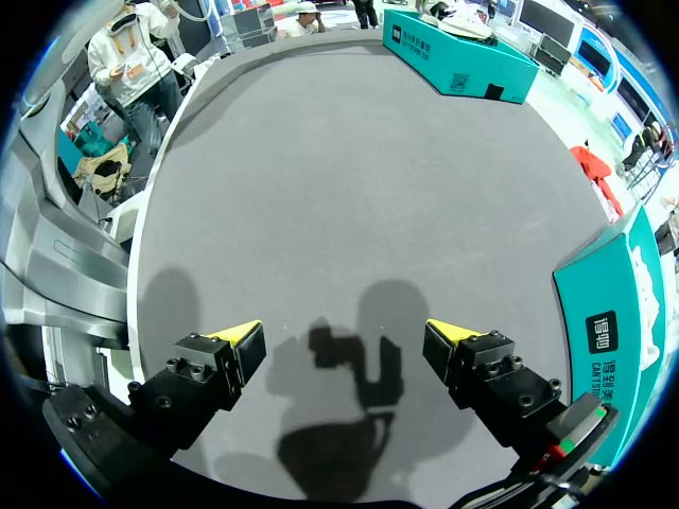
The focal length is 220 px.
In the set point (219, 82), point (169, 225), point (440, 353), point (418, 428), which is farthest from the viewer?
point (219, 82)

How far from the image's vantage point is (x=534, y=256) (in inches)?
8.99

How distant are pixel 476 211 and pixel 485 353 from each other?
24.7 centimetres

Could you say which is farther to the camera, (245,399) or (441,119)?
(441,119)

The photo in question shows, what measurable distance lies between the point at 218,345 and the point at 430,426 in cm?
22.8

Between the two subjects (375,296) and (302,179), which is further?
(302,179)

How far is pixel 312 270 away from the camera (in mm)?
238

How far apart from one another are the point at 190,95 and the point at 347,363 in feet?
2.65

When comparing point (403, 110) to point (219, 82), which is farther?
point (219, 82)

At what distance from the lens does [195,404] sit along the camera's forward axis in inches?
1.64

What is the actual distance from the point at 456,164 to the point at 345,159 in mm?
164

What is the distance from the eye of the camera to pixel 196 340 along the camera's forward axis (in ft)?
0.21

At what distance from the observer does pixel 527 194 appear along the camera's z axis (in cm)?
26.6

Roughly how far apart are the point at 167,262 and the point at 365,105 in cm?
41.5

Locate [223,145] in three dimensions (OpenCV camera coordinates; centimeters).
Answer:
(-21.6, -17.5, 33.1)

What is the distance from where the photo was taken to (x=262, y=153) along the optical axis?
31.3cm

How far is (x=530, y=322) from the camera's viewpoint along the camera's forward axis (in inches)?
7.71

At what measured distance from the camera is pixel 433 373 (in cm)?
18.9

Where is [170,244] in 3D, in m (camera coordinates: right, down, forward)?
(-0.260, 0.000, 0.262)

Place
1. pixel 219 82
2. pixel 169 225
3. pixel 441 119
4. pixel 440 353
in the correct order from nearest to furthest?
pixel 440 353 → pixel 169 225 → pixel 441 119 → pixel 219 82

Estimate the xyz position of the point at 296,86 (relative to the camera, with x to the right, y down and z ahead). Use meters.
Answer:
(-0.105, -0.343, 0.394)

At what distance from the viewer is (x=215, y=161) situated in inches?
12.46

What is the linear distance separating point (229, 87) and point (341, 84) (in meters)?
0.32
